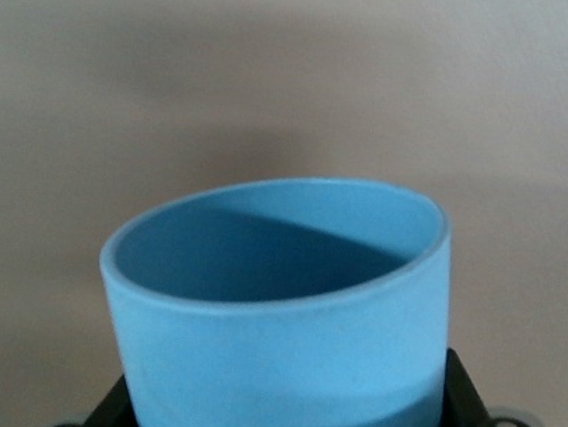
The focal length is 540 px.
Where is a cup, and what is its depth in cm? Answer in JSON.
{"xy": [277, 305], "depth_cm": 9.2}
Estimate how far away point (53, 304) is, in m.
0.260
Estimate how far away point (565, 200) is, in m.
0.232
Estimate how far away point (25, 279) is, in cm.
25.7
